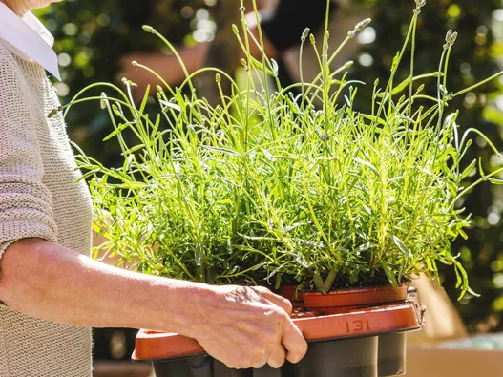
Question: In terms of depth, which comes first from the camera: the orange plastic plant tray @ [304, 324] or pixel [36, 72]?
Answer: The orange plastic plant tray @ [304, 324]

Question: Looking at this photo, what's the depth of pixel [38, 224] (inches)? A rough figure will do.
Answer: 55 inches

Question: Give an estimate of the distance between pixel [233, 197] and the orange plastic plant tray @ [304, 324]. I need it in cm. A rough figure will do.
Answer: 19 centimeters

